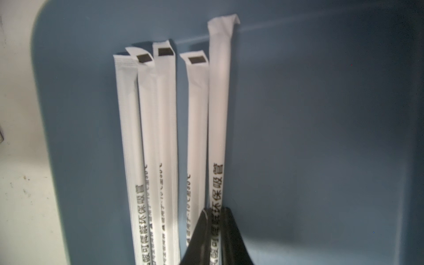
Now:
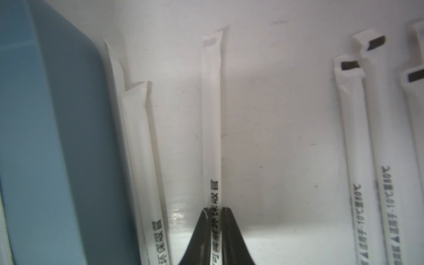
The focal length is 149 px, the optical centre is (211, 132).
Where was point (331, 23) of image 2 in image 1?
out of view
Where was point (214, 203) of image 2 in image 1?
moved
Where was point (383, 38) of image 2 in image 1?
out of view
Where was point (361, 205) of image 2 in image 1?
out of view
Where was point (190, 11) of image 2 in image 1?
out of view
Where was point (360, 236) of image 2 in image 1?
out of view
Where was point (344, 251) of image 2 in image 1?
out of view
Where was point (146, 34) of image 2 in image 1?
out of view
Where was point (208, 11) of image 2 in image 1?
out of view
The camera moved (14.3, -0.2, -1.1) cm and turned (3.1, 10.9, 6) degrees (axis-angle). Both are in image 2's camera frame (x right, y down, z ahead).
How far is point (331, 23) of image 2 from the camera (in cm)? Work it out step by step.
In image 1: out of view, so can't triangulate
Estimated depth ~ 8.4 cm
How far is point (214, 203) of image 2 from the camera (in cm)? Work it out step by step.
In image 1: it moved, so can't triangulate
Estimated depth ~ 9.4 cm
